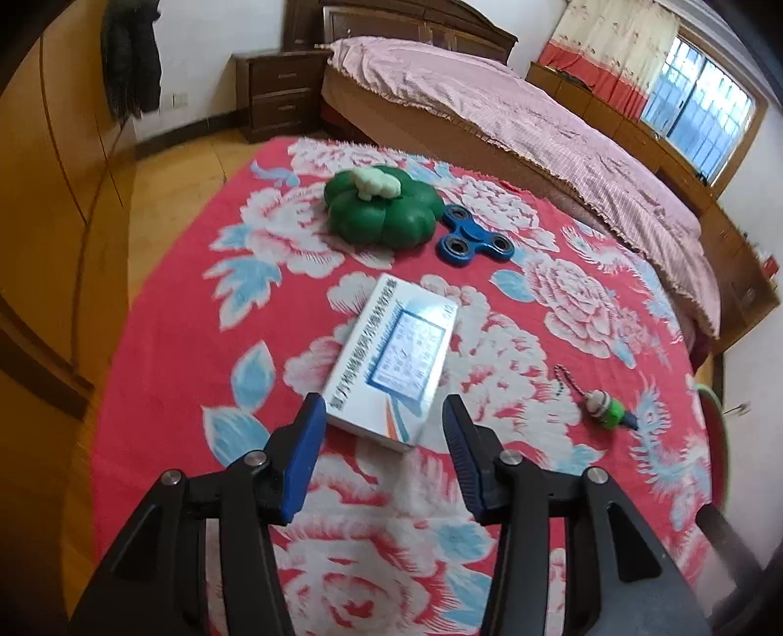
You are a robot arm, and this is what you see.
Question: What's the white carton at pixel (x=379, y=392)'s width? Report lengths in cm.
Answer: 4.9 cm

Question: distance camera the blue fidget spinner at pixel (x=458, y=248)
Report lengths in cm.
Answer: 22.5 cm

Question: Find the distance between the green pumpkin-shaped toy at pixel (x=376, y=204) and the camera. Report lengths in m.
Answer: 0.197 m

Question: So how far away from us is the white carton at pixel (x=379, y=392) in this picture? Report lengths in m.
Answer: 0.137 m

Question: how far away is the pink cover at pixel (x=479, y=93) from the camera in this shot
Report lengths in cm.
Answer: 84.9 cm

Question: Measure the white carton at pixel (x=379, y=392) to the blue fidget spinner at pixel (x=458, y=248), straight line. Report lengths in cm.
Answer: 13.9 cm

